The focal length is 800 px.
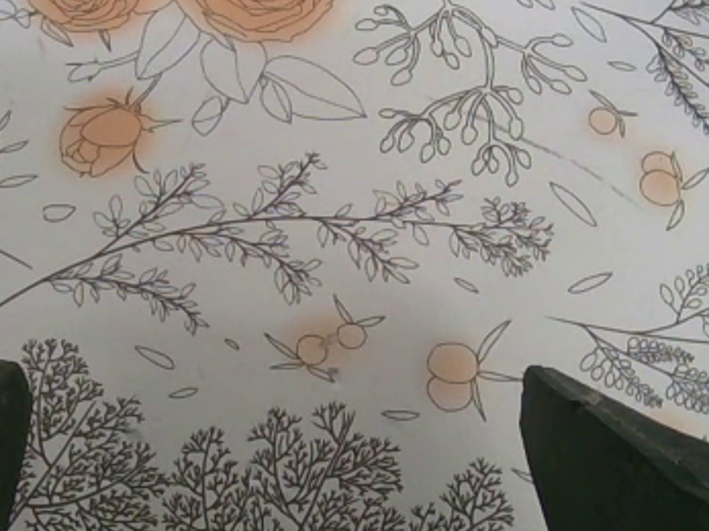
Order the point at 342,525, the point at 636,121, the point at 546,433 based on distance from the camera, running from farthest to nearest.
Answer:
1. the point at 636,121
2. the point at 342,525
3. the point at 546,433

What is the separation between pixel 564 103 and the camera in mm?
198

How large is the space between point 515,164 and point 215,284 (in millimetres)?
75

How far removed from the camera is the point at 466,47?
19.8cm

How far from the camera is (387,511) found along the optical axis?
0.166 metres

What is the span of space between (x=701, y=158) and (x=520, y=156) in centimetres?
4.4

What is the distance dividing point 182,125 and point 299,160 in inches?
1.10

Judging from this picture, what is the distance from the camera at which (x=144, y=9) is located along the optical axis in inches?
7.39

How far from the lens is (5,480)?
5.21 inches

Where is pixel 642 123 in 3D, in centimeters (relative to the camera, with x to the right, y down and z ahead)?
(6.8, -3.4, 19.9)

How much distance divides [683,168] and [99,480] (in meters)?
0.151

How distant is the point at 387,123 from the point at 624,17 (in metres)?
0.068

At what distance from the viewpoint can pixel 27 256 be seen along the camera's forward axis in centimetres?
16.8

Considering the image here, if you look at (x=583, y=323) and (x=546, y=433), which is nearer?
(x=546, y=433)

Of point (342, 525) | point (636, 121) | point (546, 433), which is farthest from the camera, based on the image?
point (636, 121)

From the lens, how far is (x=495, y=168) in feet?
0.625

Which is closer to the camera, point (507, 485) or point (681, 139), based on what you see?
point (507, 485)

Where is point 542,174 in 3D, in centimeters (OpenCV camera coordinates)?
(4.3, -2.1, 19.2)

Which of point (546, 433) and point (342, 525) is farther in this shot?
point (342, 525)

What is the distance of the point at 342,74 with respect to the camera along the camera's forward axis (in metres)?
0.191

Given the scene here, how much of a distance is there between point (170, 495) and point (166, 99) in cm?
8.9

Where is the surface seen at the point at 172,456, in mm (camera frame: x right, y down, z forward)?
(-38, 39, 162)

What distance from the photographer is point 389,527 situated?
0.165 meters
